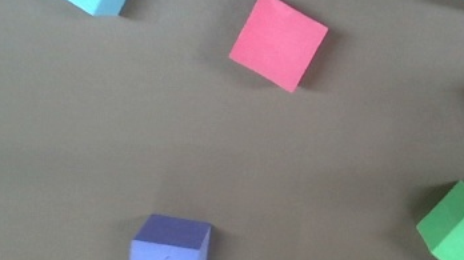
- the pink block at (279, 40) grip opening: 0.06 m
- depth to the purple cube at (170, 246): 0.45 m
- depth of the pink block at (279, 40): 0.41 m
